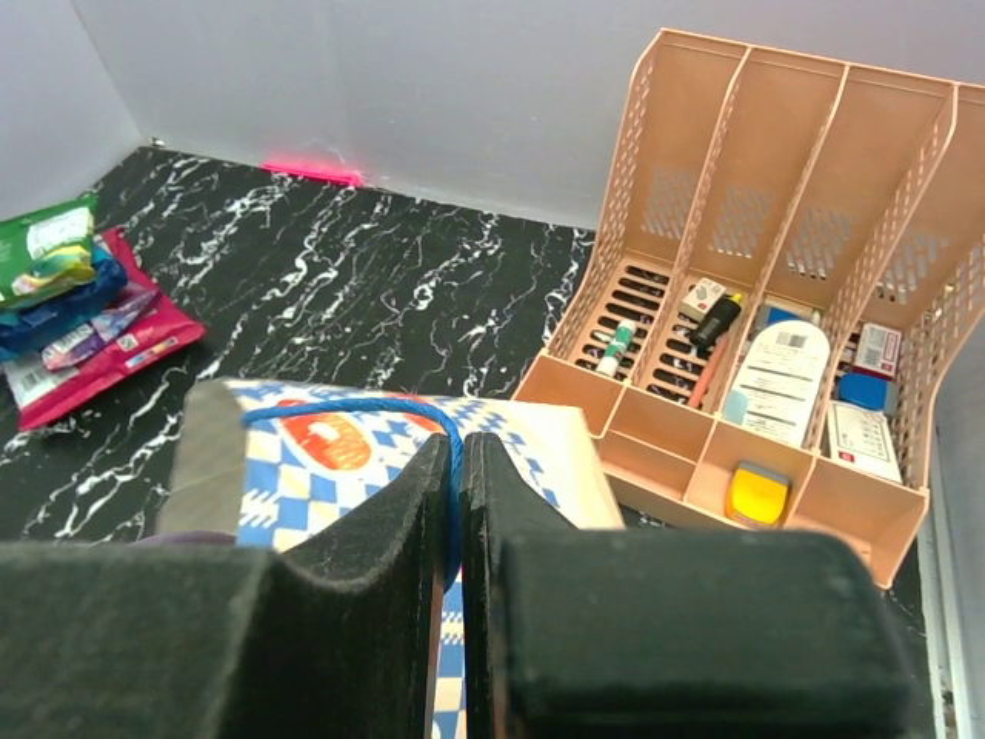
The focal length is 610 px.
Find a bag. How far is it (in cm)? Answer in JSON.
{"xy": [46, 396], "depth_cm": 60.4}
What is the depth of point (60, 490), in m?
0.57
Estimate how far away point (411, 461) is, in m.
0.13
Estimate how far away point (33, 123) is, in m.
0.81
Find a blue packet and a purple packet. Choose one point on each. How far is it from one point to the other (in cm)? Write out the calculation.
Blue packet: pixel (28, 330), depth ~ 58.1 cm
Purple packet: pixel (66, 353), depth ~ 60.4 cm
Offset in the image plane ~ 3.0 cm
Depth offset = 60.4 - 58.1 = 2.3 cm
Distance = sqrt(offset in the image plane**2 + depth offset**2) = sqrt(3.0**2 + 2.3**2) = 3.8 cm
